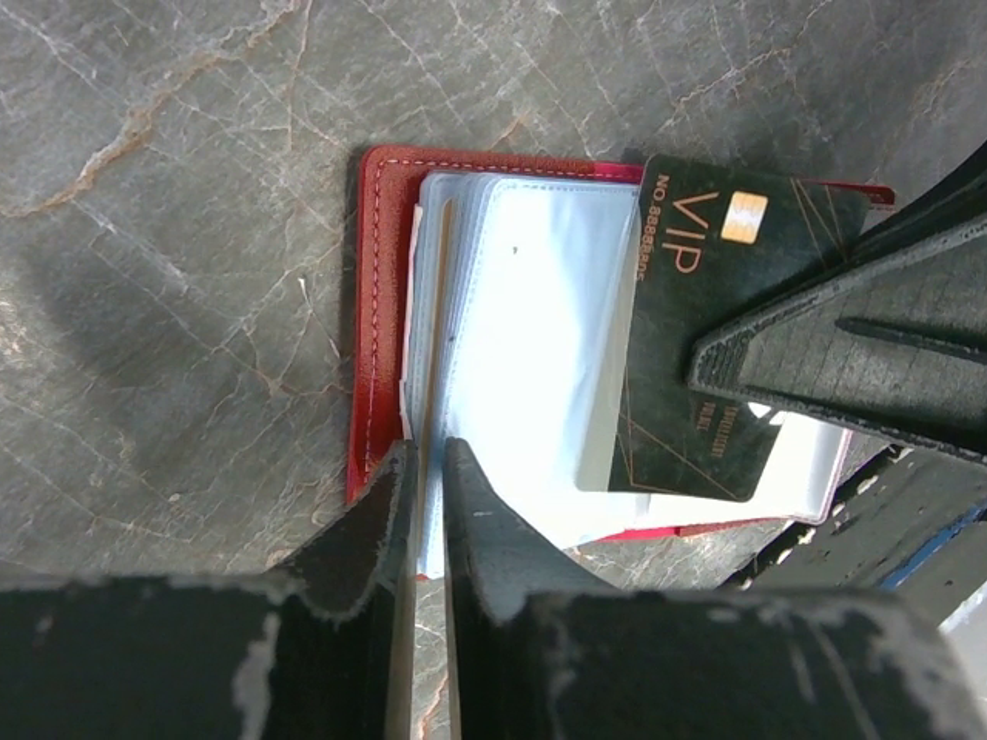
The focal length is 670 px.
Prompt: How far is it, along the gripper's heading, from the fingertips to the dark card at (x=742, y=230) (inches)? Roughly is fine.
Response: Approximately 2in.

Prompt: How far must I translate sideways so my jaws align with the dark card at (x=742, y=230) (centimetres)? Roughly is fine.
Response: Right by 8cm.

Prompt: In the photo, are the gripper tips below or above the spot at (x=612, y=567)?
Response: Above.

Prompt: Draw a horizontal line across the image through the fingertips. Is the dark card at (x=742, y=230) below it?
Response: No.

